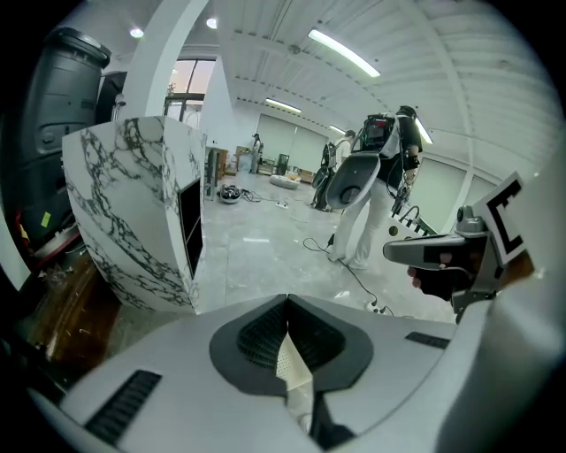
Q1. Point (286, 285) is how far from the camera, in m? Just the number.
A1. 0.89

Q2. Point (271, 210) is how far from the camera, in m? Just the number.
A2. 2.06

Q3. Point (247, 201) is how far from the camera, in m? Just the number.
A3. 2.15

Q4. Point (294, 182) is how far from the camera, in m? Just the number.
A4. 3.94

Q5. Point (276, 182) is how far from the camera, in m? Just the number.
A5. 3.99

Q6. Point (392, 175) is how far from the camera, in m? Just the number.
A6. 0.74

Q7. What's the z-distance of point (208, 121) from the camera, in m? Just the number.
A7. 3.97

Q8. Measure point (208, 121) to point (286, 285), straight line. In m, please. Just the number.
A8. 6.27

